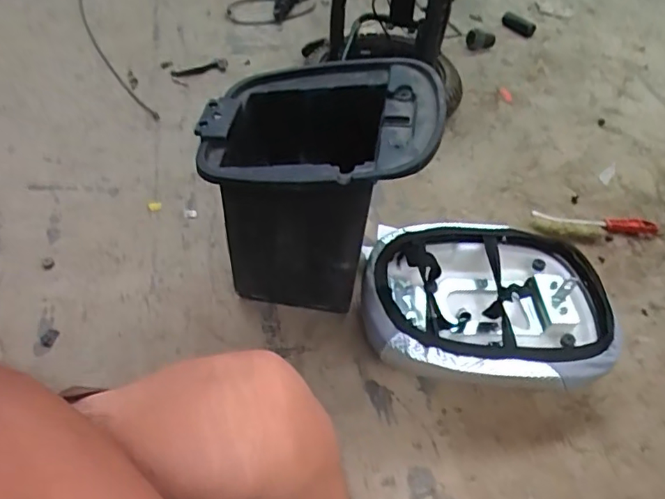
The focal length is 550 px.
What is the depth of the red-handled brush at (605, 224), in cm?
103.4
